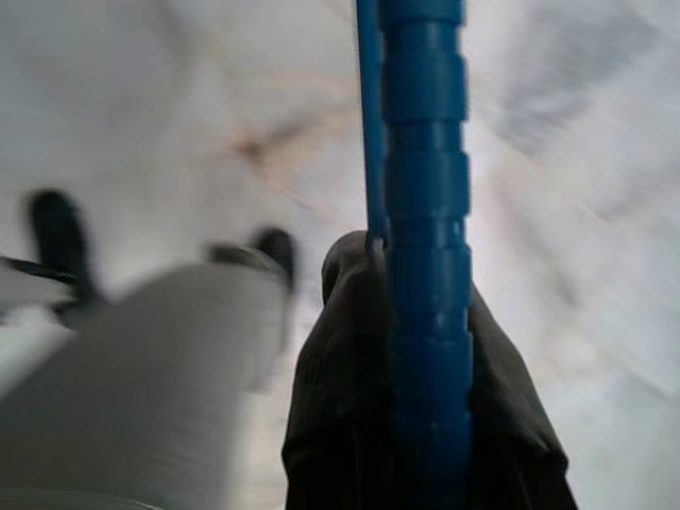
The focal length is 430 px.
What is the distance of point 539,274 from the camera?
630mm

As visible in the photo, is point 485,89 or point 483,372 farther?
point 485,89

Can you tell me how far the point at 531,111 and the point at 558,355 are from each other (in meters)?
0.367

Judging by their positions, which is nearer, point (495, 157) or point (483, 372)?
point (483, 372)

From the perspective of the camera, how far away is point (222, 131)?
56.0 centimetres

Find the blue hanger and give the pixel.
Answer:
(424, 243)

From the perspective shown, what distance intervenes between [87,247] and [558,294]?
675 millimetres

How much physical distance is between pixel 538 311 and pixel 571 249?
10.4 cm

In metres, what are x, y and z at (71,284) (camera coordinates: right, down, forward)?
(-0.345, 0.044, 0.553)

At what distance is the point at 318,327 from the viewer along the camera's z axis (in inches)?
2.84

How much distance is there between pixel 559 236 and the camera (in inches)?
24.51

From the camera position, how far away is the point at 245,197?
576 millimetres

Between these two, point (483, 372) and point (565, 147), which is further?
point (565, 147)

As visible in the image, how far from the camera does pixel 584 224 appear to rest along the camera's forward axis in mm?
623

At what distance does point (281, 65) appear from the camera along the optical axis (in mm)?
549

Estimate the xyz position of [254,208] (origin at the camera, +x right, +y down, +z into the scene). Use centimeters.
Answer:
(-11.3, -5.6, 57.8)

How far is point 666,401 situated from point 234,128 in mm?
794

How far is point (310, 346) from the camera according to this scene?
2.70 inches
